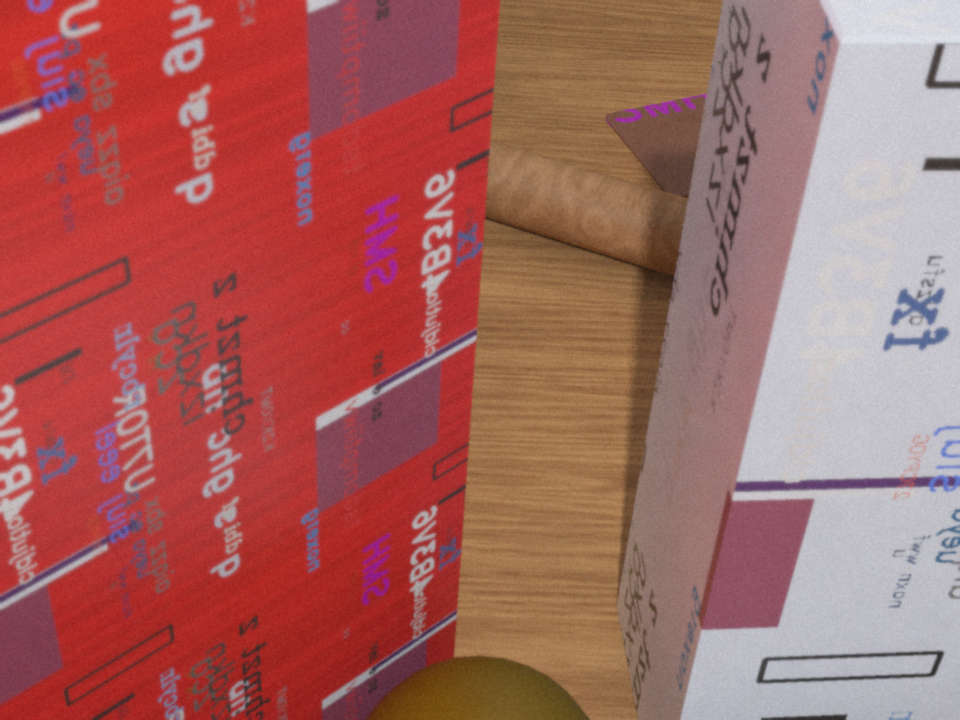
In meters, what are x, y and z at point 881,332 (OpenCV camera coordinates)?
(0.068, -0.005, 0.273)

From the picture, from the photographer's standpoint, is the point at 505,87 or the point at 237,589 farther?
the point at 505,87

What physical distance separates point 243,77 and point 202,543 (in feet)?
0.294

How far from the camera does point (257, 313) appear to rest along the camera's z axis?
0.253 m

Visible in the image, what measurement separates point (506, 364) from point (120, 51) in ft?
0.947

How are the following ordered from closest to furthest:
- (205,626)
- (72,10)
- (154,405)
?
(72,10) < (154,405) < (205,626)

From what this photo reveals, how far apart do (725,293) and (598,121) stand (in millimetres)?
295

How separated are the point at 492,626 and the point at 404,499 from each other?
0.108 m

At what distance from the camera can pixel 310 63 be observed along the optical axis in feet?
0.757

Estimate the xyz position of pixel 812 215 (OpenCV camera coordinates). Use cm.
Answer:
(5.3, -2.3, 25.4)

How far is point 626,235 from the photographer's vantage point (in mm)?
509

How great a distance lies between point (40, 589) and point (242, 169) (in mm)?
75

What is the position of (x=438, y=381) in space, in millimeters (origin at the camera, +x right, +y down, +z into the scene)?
(-8, 4, 300)

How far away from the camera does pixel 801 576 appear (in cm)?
31.6

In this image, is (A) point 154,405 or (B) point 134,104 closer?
(B) point 134,104

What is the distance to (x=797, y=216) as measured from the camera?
0.255m

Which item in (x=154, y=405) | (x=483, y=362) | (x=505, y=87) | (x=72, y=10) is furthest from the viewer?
(x=505, y=87)

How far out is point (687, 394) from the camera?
1.094ft

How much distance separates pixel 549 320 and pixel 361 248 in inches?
9.60

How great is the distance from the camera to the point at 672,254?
506 millimetres

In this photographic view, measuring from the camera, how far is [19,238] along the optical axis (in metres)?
0.211

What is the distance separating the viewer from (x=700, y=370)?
0.322 metres

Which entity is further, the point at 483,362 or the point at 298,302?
the point at 483,362
